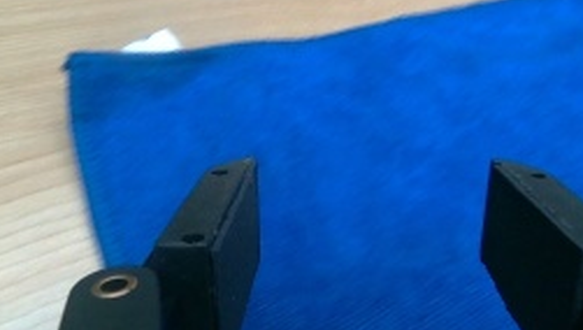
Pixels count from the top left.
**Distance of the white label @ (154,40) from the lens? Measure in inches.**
8.7

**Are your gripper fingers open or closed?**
Open

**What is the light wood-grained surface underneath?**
It is under the blue cloth.

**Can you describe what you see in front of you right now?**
A bright blue cloth covers most of a light, wood-grained surface. A small white bit pokes out past its far edge near the corner. My two dark gripper fingers are at the bottom of the view, spread apart over the cloth.

